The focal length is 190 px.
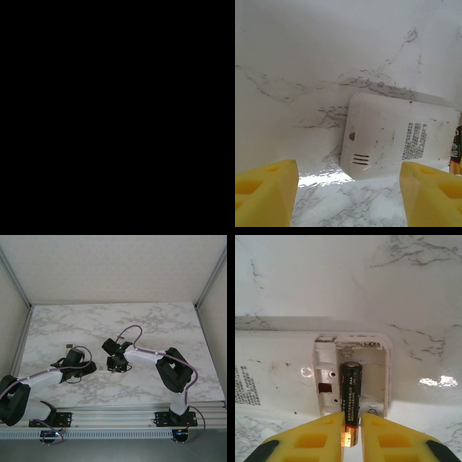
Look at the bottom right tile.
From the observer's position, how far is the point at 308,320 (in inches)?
3.93

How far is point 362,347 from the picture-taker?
0.291 feet

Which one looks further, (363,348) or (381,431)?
(363,348)

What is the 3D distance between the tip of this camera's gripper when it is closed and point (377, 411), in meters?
0.017

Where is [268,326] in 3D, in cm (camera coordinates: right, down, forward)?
(-4.6, -1.3, 10.7)

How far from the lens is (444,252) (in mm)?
75

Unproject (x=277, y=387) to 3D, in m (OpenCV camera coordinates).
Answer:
(-0.037, 0.021, 0.099)

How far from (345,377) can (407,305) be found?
0.148 feet

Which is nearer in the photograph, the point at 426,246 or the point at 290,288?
the point at 426,246

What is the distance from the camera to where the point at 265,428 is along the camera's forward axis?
13.9 centimetres

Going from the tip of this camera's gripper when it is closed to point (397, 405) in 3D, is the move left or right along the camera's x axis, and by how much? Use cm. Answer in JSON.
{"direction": "right", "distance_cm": 2.5}

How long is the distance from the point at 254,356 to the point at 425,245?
9.5 cm

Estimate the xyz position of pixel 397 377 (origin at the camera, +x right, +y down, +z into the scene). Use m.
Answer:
(0.026, 0.015, 0.099)

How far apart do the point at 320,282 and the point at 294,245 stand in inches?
0.82

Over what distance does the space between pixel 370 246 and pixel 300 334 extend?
53mm

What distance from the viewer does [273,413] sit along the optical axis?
0.107m

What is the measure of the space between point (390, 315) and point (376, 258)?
2.6 cm

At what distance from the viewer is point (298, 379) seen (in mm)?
93

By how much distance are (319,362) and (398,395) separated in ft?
0.157

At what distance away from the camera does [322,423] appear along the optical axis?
0.077m

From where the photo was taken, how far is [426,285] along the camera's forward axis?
3.17 inches

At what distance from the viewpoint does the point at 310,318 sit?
9.9cm

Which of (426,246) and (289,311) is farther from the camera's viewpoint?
(289,311)

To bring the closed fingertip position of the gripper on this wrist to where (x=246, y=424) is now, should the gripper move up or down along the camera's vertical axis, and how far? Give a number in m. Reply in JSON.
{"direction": "down", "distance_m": 0.021}

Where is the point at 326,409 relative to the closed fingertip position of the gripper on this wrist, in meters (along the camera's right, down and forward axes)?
(-0.014, -0.005, 0.006)
